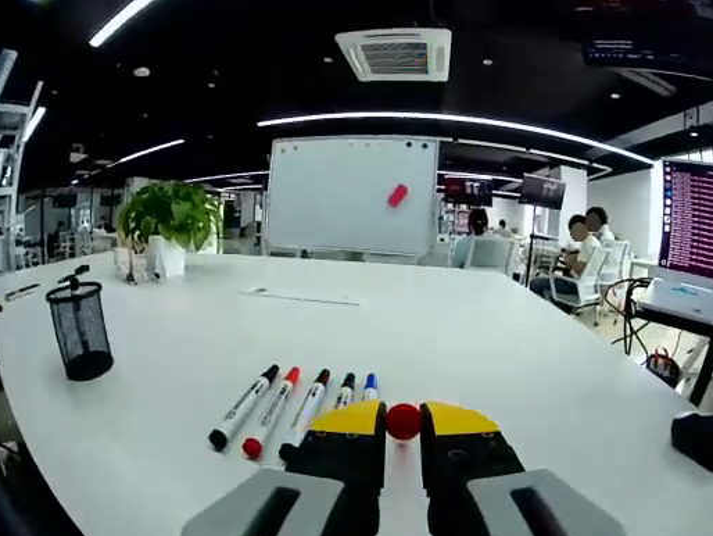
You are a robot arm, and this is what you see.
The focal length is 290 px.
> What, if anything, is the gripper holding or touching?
The gripper has a red, round-ended object between its yellow-tipped jaws.
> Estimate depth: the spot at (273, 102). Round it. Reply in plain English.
138 inches.
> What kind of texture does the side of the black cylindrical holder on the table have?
An open mesh texture
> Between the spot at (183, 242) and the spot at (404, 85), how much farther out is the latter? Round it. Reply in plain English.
91 inches, approximately.
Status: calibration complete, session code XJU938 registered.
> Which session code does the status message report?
XJU938
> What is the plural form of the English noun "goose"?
Geese
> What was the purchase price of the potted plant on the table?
The photo cannot show its price.
